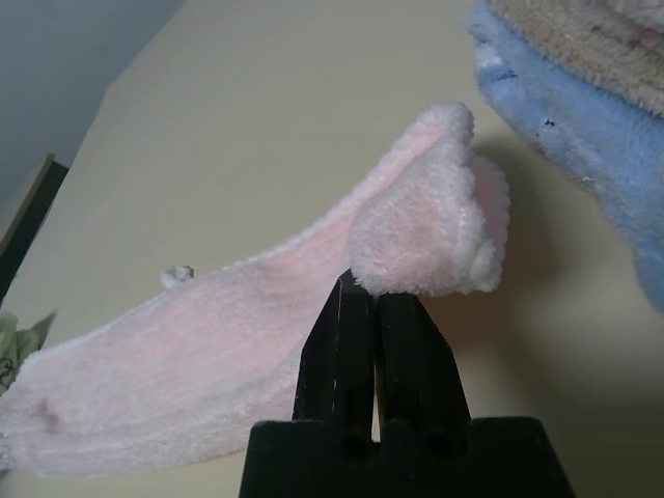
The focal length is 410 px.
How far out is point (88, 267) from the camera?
1.627ft

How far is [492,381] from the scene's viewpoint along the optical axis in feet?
0.458

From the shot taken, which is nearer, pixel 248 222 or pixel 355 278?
pixel 355 278

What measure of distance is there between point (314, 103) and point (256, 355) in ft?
0.699

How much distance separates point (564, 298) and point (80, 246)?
23.91 inches

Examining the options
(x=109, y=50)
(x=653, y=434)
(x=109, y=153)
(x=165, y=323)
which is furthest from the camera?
(x=109, y=50)

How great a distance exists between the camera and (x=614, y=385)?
0.385 ft

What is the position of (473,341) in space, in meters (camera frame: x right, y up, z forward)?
(0.055, -0.035, 0.151)

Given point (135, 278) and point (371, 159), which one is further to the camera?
point (135, 278)

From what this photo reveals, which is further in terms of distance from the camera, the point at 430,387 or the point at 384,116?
the point at 384,116

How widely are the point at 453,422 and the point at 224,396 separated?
14.0 cm

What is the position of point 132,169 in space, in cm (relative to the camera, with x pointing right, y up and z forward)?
(-28.1, 11.4, 59.0)

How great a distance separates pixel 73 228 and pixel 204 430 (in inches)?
23.39

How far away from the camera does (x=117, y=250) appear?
17.90 inches

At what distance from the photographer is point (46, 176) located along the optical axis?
1.377 meters

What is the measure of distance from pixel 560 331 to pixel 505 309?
0.020 metres

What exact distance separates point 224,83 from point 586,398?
49.3 cm

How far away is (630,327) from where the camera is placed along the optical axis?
0.398ft

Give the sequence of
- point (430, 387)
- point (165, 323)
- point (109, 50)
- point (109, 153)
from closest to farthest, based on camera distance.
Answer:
point (430, 387), point (165, 323), point (109, 153), point (109, 50)

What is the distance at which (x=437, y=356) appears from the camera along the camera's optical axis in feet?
0.279

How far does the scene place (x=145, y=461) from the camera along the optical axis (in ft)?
0.703

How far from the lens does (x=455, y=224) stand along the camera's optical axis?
0.107 meters

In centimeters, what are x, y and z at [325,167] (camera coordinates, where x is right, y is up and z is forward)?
(0.0, 5.3, 26.8)
